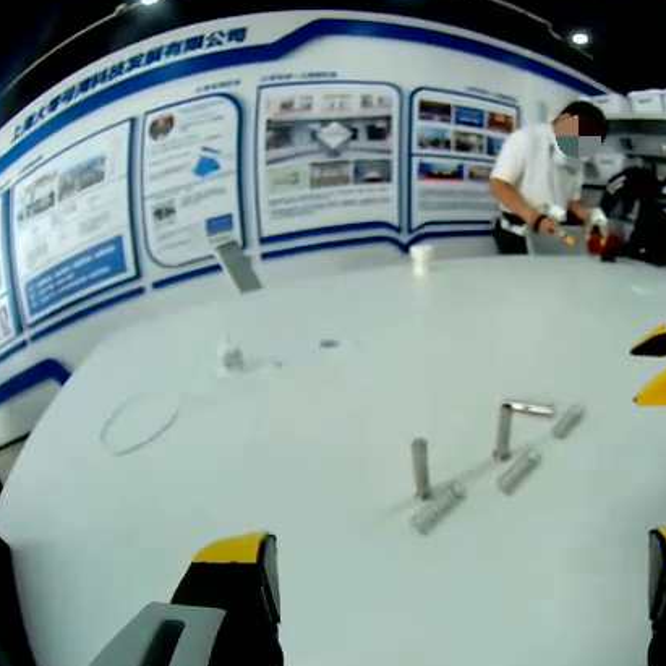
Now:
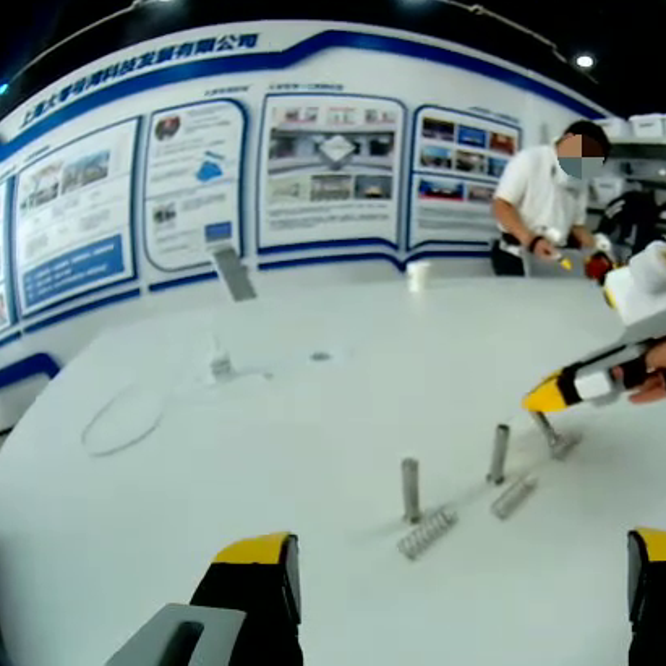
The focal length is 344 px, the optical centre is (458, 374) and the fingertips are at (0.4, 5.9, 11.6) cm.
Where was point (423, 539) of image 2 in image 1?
[434, 514]
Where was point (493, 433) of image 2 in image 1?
[498, 412]
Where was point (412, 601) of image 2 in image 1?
[424, 574]
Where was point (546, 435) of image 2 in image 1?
[550, 412]
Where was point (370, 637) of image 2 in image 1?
[383, 609]
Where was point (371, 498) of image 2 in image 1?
[383, 478]
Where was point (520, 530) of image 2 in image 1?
[527, 505]
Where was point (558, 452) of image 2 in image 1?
[561, 429]
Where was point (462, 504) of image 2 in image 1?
[470, 480]
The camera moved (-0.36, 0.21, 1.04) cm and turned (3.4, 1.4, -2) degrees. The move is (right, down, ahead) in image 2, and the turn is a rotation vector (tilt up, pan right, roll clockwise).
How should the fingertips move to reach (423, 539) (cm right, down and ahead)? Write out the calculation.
In image 1: (434, 514)
Lens distortion: too large to triangulate
Estimated depth ≈ 23.5 cm
Right of the camera ≈ -2.6 cm
Down from the camera ≈ 12.3 cm
Offset = (right, down, depth) - fingertips = (-2.6, 12.3, 23.5) - (0.4, 5.9, 11.6) = (-3.0, 6.4, 11.9) cm
Between the fingers? no
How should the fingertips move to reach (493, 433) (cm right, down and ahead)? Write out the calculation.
In image 1: (498, 412)
Lens distortion: small
Corrected for the turn = (498, 412) rotated by (-3.4, -1.4, 2) degrees = (488, 434)
Parallax in x = 488 - 493 = -5 px, too small to triangulate
Estimated depth ≈ 37.3 cm
Right of the camera = (x - centre x) × depth / focal length = (493 - 458) × 37.3 / 344 = 3.8 cm
Down from the camera = (y - centre y) × depth / focal length = (433 - 374) × 37.3 / 344 = 6.4 cm
Offset = (right, down, depth) - fingertips = (3.8, 6.4, 37.3) - (0.4, 5.9, 11.6) = (3.4, 0.5, 25.7) cm
Between the fingers? no
